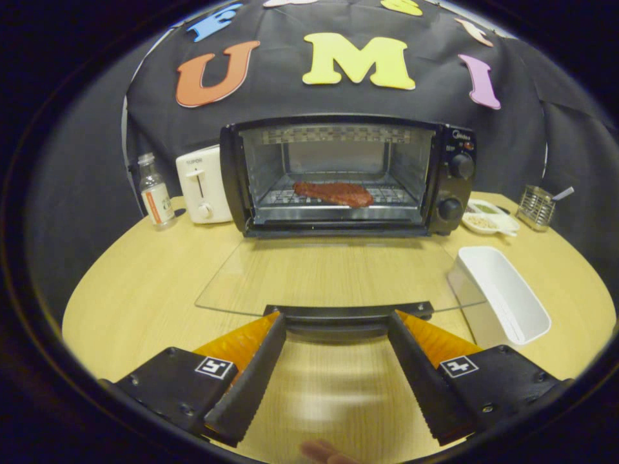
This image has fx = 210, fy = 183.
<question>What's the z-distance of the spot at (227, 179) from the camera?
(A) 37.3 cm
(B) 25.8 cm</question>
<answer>(B)</answer>
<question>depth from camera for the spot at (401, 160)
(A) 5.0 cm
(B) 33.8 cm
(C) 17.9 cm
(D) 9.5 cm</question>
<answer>(B)</answer>
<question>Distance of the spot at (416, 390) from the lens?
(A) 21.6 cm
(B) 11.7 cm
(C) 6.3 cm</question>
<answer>(C)</answer>
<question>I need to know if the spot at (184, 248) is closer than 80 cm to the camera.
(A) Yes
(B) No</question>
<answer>(A)</answer>
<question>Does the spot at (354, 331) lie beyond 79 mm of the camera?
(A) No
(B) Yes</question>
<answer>(B)</answer>
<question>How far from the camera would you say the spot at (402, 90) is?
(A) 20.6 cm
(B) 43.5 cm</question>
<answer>(B)</answer>
